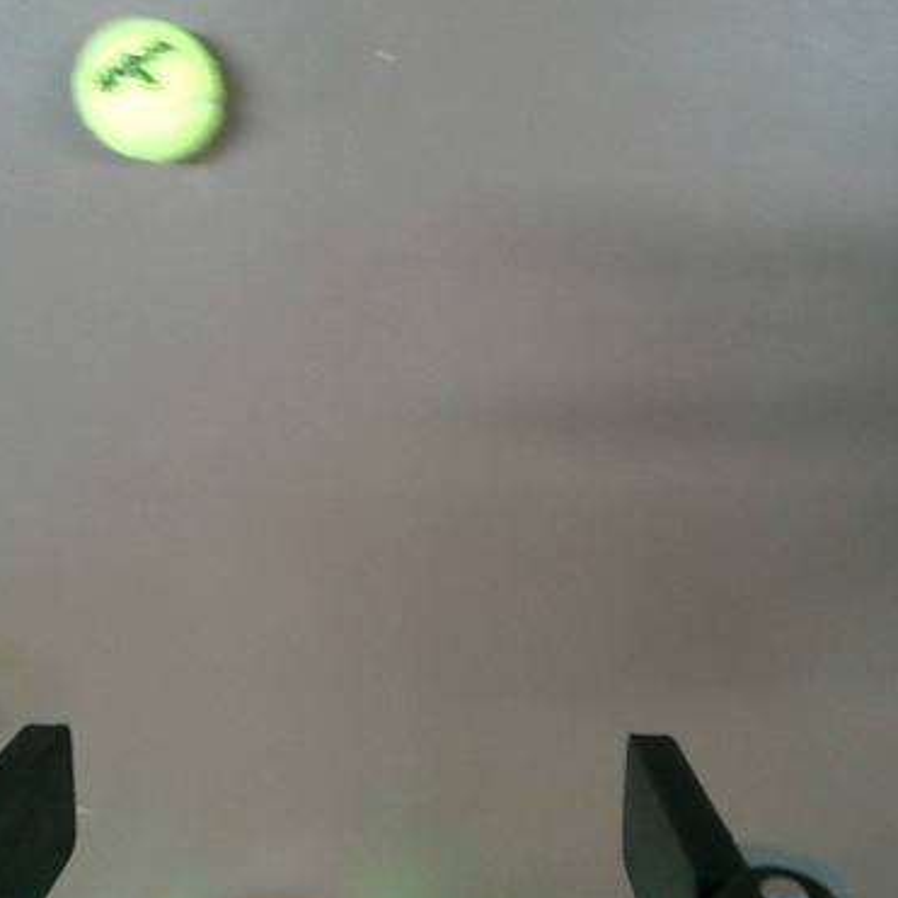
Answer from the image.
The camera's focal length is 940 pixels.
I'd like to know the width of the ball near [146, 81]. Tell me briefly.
The ball near [146, 81] is approximately 7.3 centimeters in width.
